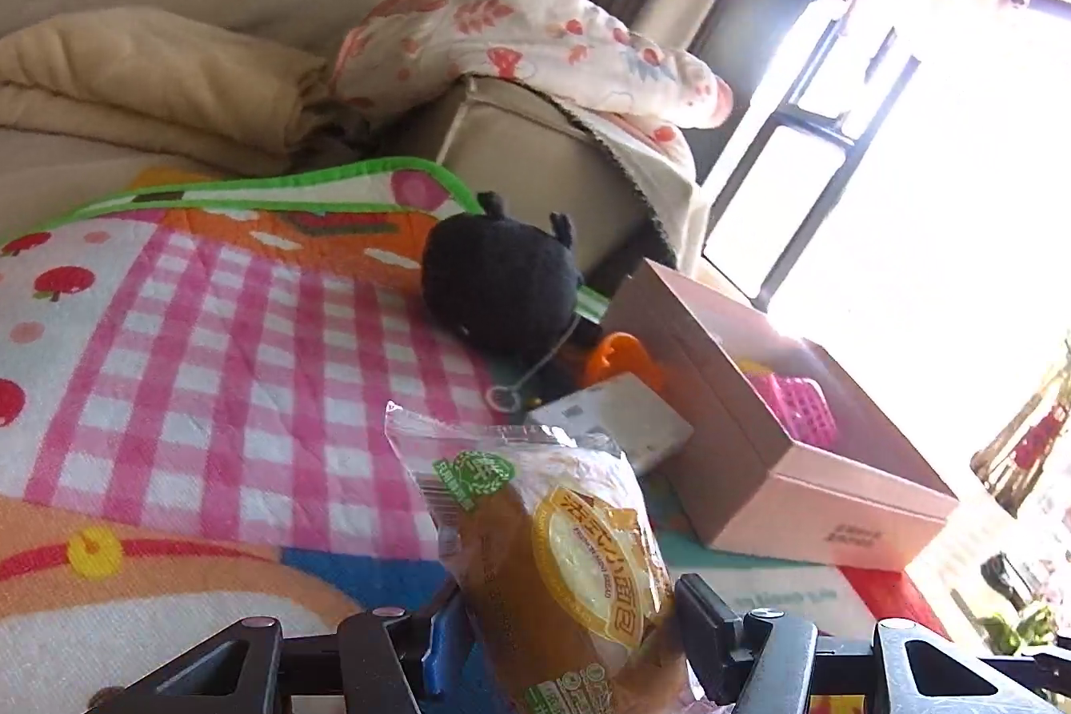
Pushing the cardboard box near (859, 503) leftward: does that bring it nearer the image centre?
(A) no
(B) yes
(B)
Pushing the cardboard box near (859, 503) leftward: does that bring it nearer the image centre?
(A) yes
(B) no
(A)
